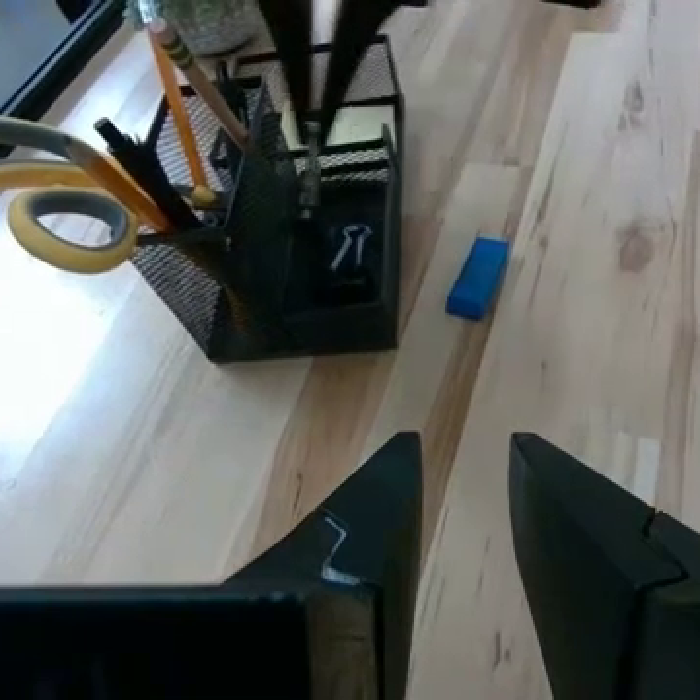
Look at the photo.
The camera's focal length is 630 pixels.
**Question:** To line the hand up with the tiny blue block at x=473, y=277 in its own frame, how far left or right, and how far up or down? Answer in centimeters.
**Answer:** Right by 1.8 cm; down by 2.1 cm.

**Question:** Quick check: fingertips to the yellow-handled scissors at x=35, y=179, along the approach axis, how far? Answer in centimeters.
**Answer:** 12.7 cm.

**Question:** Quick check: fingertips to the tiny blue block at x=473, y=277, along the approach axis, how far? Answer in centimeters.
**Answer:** 23.7 cm.

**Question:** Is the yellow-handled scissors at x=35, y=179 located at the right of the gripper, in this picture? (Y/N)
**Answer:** N.

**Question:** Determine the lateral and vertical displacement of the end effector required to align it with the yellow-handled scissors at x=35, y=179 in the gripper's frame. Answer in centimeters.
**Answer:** Left by 14.3 cm; up by 3.9 cm.

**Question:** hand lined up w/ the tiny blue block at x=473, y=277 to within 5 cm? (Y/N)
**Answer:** Y.

